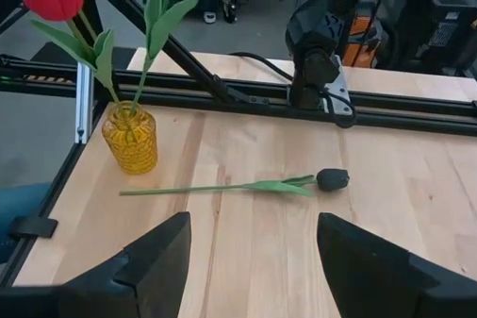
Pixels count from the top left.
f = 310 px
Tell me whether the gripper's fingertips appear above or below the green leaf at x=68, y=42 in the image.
Below.
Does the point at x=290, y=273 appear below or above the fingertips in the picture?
Below.
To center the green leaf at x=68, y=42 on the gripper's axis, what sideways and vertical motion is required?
5.5 in to the left; 2.6 in up.
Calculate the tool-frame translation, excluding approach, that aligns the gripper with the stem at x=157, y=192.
4.5 in to the left; 5.1 in down.
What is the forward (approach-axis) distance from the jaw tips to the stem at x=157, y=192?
12.2 in.
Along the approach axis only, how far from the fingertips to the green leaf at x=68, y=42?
6.6 in.
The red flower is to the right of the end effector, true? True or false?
False.
